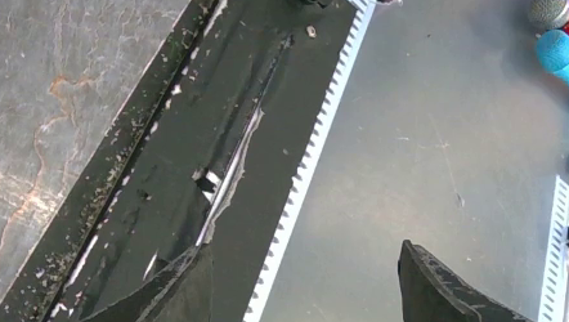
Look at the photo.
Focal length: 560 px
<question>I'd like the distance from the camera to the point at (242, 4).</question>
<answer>~0.440 m</answer>
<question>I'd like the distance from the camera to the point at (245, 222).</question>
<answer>~0.395 m</answer>
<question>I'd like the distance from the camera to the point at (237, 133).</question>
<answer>~0.409 m</answer>
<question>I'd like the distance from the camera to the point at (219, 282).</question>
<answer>~0.372 m</answer>
